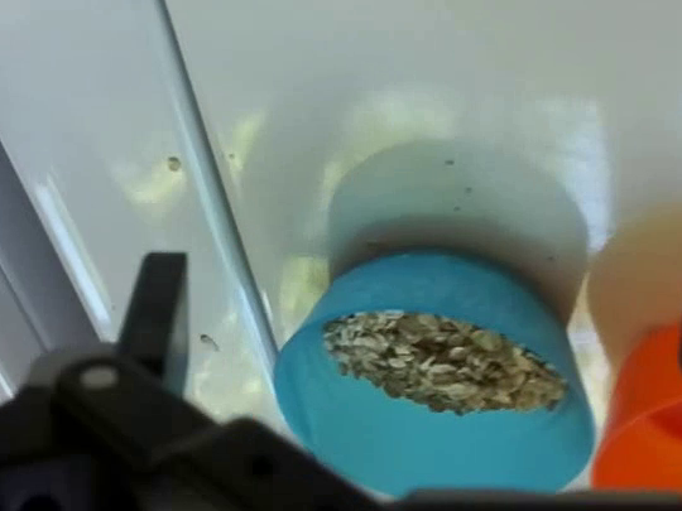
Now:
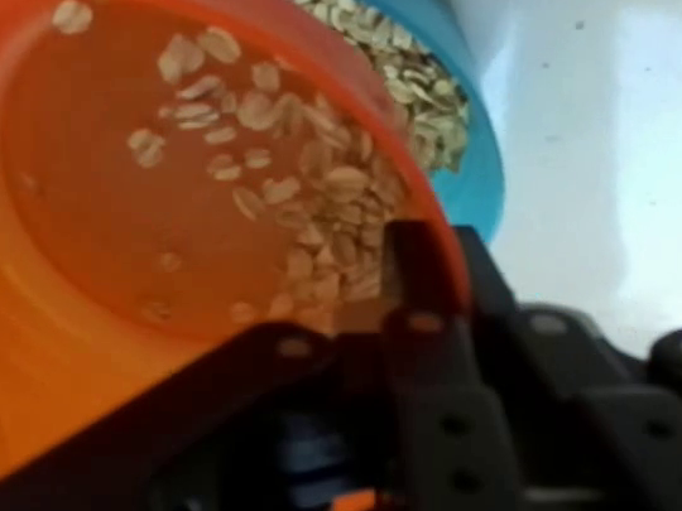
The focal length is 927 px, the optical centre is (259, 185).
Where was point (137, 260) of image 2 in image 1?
hidden
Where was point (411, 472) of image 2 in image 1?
on the gripper
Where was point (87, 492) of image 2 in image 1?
on the gripper
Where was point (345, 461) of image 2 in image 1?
on the gripper
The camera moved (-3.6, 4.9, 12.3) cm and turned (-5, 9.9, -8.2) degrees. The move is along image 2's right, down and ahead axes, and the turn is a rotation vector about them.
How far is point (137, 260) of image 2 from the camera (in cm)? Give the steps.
Same point in image 1: hidden, so can't triangulate
Estimated depth ≈ 20.0 cm
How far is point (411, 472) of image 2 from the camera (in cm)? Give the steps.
Same point in image 1: it moves with the camera, so can't triangulate
Estimated depth ≈ 9.0 cm
